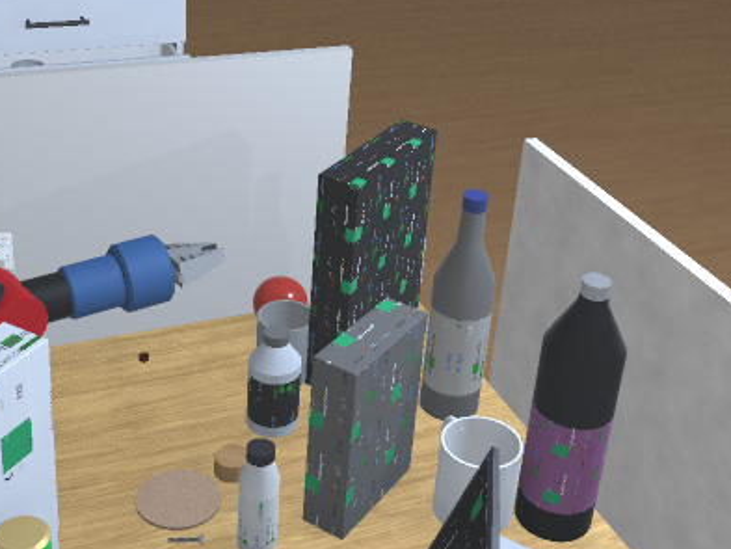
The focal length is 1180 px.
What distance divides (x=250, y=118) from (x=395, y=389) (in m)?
0.697

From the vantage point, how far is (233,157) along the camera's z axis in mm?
1865

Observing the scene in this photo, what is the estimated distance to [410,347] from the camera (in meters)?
1.288

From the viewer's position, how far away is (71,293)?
1.320m

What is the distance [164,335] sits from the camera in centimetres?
161.0

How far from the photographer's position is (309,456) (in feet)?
4.186

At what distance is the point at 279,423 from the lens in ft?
4.702

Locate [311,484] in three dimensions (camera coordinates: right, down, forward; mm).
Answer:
(-58, 227, 1292)

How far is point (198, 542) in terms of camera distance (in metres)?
1.283

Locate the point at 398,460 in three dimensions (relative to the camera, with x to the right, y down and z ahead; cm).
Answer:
(3.8, 21.3, 137.1)

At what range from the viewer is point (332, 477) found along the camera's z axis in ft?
4.166

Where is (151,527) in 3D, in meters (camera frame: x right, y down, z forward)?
(-0.232, 0.273, 1.296)

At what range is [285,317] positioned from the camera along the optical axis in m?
1.559
